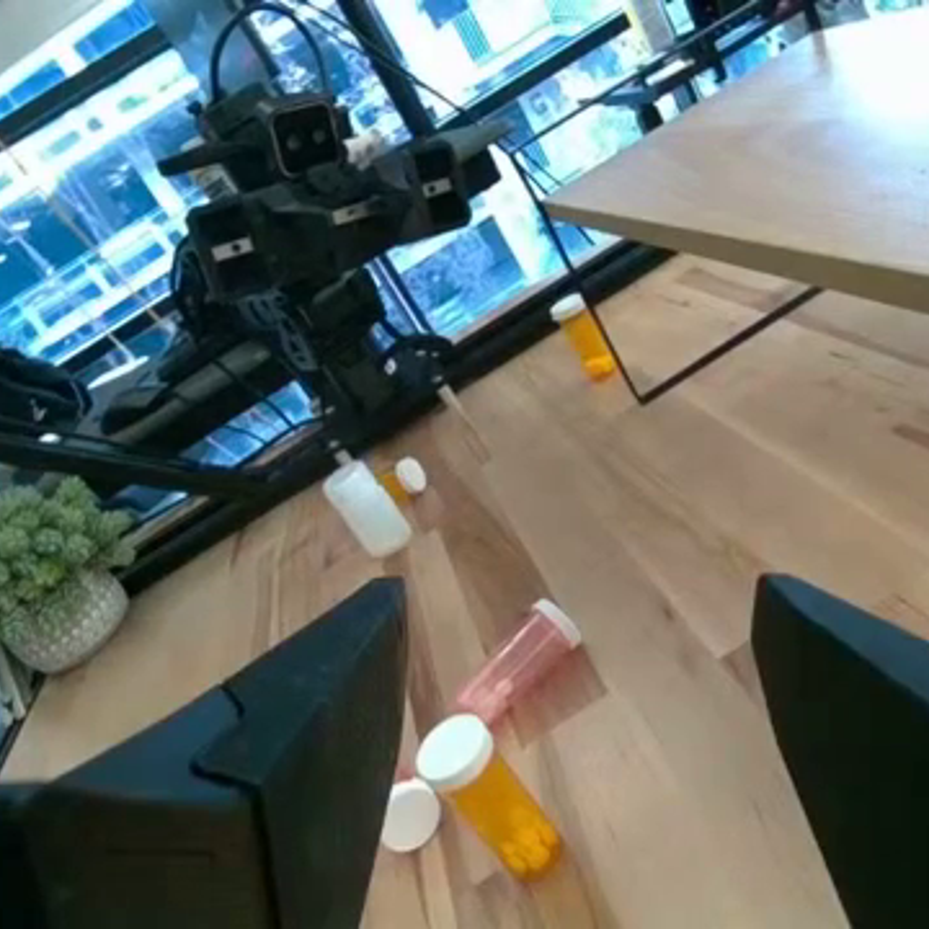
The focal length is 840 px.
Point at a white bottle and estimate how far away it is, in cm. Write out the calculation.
Position in the image: (357, 494)
Opposite edges: (339, 470), (398, 551)
Size in the image = sqrt((398 - 339)^2 + (551 - 470)^2) = 100 px
Actual size: about 6.8 cm
Distance = focal length * actual size / size in the image = 840 * 6.8 / 100 = 57.1 cm
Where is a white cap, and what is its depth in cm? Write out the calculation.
Position in the image: (455, 752)
Opposite edges: (428, 780), (484, 724)
Size in the image = sqrt((484 - 428)^2 + (780 - 724)^2) = 79 px
Actual size: about 2.5 cm
Distance = focal length * actual size / size in the image = 840 * 2.5 / 79 = 26.6 cm
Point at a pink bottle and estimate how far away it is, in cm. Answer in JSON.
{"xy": [545, 636], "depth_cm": 37.8}
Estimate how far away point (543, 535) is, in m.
0.478
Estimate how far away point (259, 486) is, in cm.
74.7
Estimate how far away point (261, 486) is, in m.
0.748
